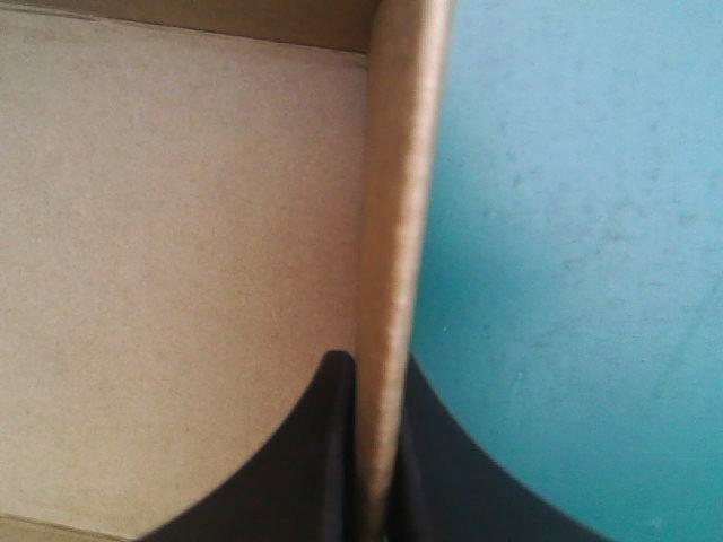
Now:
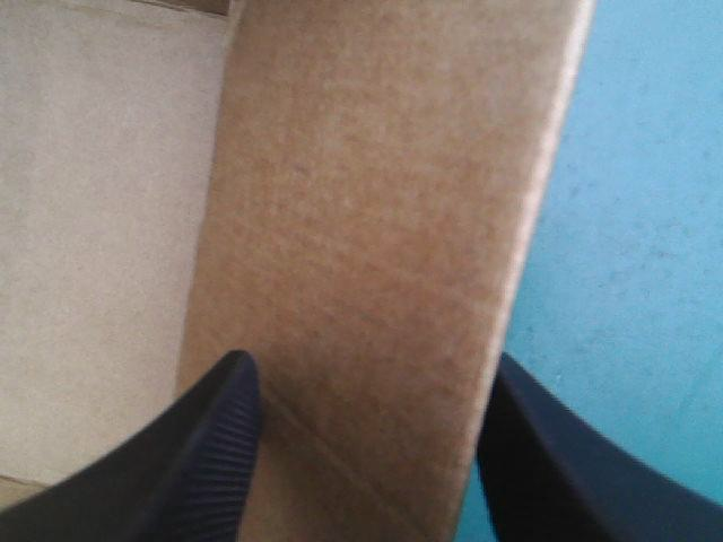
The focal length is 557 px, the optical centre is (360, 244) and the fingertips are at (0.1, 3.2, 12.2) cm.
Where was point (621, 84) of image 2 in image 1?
[555, 61]
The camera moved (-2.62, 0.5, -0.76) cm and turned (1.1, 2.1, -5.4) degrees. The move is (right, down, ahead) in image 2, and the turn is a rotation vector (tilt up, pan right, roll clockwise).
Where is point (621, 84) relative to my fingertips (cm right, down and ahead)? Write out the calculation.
Match in image 1: (555, 61)
Lens distortion: small
Corrected for the turn = (555, 61) rotated by (-1.1, -2.1, 5.4) degrees = (547, 93)
Shift in x = 547 - 621 = -74 px
Pixels from centre = 547 - 360 = 187 px
Depth = (focal length * move right - pixels from centre * move ahead) / shift = (557 * (-2.62) - 187 * (-0.76)) / (-74) = (-1459.34 - (-142.12)) / (-74) = -1317.22 / (-74) = 17.8 cm
Right of the camera = (x - centre x) * depth / focal length = (621 - 360) * 17.8 / 557 = 8.3 cm
Down from the camera = (y - centre y) * depth / focal length = (84 - 244) * 17.8 / 557 = -5.1 cm
Offset = (right, down, depth) - fingertips = (8.3, -5.1, 17.8) - (0.1, 3.2, 12.2) = (8.2, -8.3, 5.6) cm
Would closing now pinch that exact spot? no
